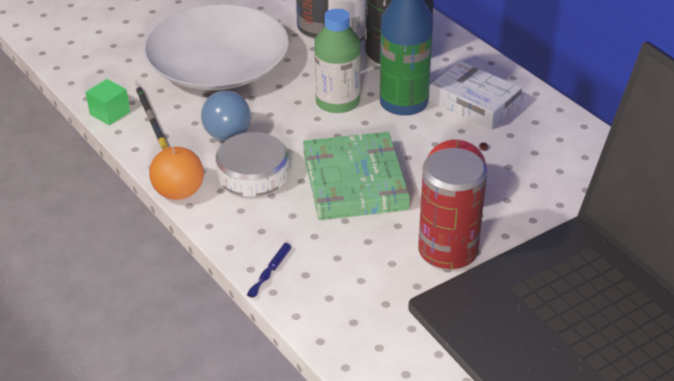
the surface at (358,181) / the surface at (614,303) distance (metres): 0.32
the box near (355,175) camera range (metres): 1.30
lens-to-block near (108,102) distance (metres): 1.39
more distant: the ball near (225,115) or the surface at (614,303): ball near (225,115)
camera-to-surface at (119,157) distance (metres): 1.36
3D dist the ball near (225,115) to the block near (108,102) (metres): 0.16
